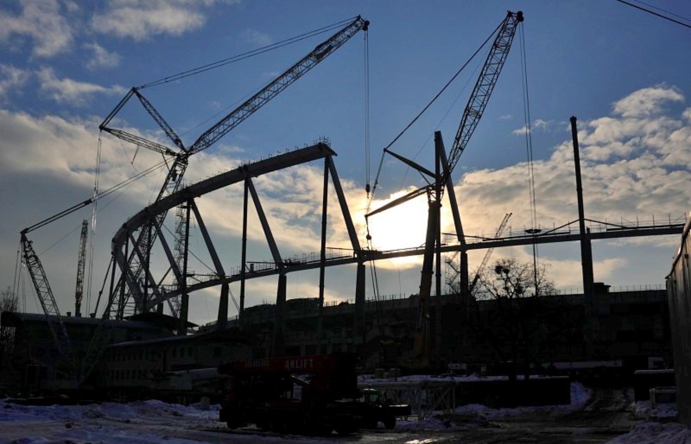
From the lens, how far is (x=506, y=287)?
55.8m

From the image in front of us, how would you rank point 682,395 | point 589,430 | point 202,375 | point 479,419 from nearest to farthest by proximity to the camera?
point 682,395 → point 589,430 → point 479,419 → point 202,375

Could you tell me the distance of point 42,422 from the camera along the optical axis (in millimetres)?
30312

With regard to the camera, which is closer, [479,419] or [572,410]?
[479,419]

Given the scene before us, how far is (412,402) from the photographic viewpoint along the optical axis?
36.5 m

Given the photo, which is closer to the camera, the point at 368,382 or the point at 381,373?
the point at 368,382

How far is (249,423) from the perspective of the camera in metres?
29.7

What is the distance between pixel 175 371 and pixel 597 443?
50.3 meters

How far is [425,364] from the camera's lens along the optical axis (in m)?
62.5

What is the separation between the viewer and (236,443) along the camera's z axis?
22.6 meters

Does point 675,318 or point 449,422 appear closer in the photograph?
point 675,318

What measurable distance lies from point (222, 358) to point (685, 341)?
60.6 m

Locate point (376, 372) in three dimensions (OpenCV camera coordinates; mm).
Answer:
(2980, 14544, 62875)

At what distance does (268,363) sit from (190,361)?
158 ft

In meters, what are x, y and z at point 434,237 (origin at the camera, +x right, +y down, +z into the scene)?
(9.93, 1.70, 72.50)

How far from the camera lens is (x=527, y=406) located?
44.2 metres

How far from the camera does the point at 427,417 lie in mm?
35219

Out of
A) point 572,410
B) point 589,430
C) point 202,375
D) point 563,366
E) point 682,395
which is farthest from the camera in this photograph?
point 563,366

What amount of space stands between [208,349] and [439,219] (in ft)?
101

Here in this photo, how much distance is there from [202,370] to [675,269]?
151 feet

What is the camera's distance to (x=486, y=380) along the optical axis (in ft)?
149

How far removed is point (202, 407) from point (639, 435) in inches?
1269

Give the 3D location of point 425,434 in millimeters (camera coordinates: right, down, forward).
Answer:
(3235, 8561, 26250)
